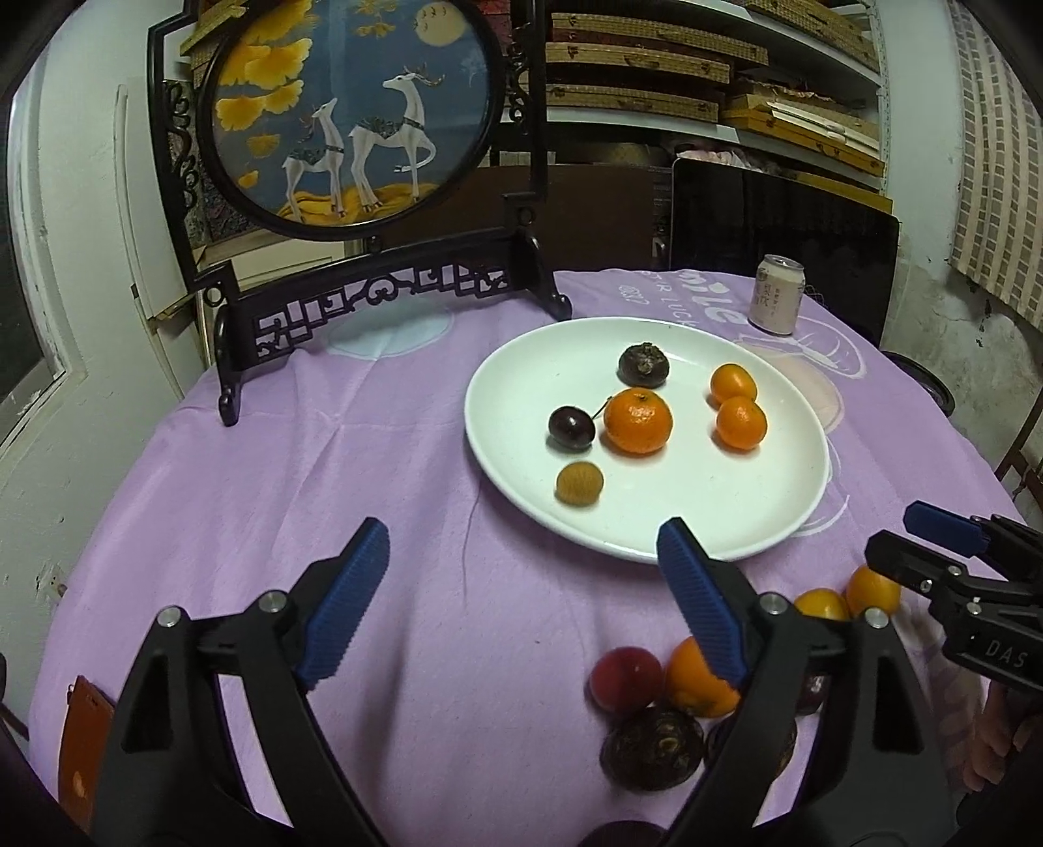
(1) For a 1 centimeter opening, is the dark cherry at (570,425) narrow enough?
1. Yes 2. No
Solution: 2. No
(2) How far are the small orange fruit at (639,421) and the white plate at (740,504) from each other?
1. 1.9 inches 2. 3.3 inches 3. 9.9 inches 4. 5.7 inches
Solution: 2. 3.3 inches
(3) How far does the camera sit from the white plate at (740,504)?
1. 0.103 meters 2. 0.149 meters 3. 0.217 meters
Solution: 3. 0.217 meters
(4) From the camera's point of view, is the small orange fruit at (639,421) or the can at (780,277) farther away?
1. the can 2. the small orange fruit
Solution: 1. the can
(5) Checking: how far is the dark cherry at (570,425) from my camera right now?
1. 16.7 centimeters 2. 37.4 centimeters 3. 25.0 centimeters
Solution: 3. 25.0 centimeters
